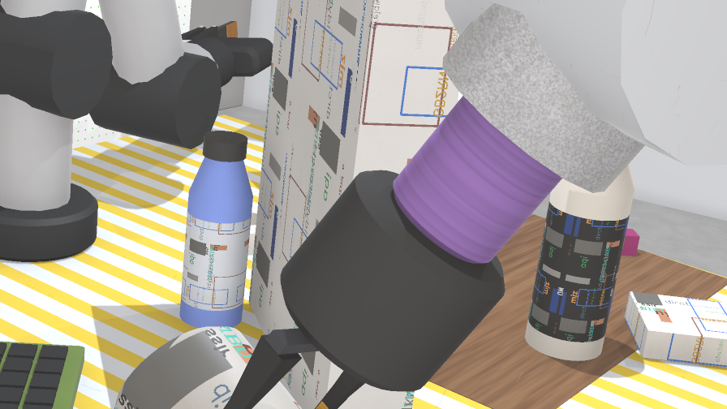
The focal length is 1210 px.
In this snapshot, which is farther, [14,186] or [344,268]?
[14,186]

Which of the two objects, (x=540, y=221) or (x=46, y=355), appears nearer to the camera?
(x=46, y=355)

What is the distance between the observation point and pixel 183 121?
3.377ft

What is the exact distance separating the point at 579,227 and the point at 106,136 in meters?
0.663

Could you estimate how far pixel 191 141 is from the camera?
1.050 meters

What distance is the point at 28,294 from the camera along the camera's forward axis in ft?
2.864

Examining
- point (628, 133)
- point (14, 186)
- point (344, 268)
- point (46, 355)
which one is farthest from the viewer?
point (14, 186)

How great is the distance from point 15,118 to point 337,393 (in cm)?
44.9

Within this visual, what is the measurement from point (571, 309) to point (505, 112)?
0.443 meters

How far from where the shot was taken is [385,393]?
0.714m

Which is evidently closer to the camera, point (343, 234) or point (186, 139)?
point (343, 234)

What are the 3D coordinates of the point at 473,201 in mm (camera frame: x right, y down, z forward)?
(43, -1, 469)

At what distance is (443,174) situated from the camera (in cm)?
47.2

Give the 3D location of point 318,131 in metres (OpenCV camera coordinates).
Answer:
(-0.027, -0.044, 0.726)

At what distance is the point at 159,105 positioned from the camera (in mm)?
1017

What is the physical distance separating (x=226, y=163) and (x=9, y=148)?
19.8 centimetres

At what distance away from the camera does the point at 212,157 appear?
821mm

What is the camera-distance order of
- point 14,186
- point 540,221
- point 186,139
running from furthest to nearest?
point 540,221 → point 186,139 → point 14,186

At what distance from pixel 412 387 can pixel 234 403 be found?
0.074 meters

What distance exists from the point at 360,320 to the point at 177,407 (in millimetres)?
102

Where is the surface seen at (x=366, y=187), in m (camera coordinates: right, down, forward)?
(0.001, -0.007, 0.487)

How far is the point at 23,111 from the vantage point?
35.63 inches

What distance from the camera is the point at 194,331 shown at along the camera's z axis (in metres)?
0.548
